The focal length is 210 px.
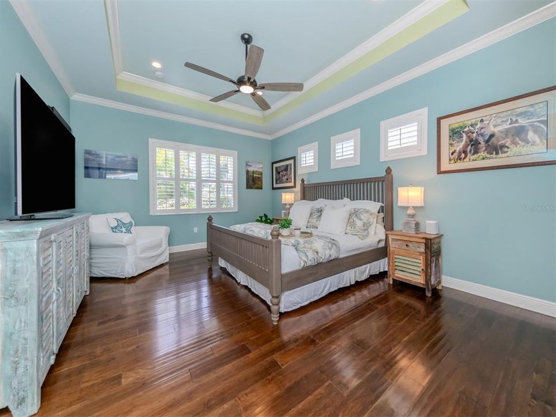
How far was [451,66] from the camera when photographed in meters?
2.73

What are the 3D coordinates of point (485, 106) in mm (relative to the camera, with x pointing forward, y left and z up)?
(2456, -2360, 1167)

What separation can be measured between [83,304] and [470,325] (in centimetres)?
393

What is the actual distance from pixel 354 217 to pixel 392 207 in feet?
2.14

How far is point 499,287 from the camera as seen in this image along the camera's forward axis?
241cm

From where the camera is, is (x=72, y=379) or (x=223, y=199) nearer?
(x=72, y=379)

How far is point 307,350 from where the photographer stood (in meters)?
1.67

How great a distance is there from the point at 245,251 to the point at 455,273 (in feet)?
8.79

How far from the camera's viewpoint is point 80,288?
223 centimetres

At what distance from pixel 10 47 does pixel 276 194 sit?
485cm

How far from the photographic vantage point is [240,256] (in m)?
2.73

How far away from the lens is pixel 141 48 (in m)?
2.96

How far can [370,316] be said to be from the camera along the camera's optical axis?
2128 millimetres

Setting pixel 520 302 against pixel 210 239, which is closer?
pixel 520 302

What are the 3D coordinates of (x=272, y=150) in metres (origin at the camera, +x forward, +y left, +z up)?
(6.14, 0.17, 1.66)

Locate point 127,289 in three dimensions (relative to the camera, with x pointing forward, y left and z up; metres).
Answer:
(2.75, 1.94, -1.05)

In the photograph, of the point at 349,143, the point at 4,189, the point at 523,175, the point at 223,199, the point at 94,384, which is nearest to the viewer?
the point at 94,384

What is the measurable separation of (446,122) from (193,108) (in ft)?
13.9

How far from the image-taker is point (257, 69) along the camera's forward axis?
96.8 inches

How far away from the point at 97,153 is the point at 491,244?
6.13 meters

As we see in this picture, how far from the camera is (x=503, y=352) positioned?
1.61 metres

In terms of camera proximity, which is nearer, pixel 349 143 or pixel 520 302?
pixel 520 302

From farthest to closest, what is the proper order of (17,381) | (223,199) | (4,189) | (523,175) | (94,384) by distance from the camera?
(223,199)
(523,175)
(4,189)
(94,384)
(17,381)
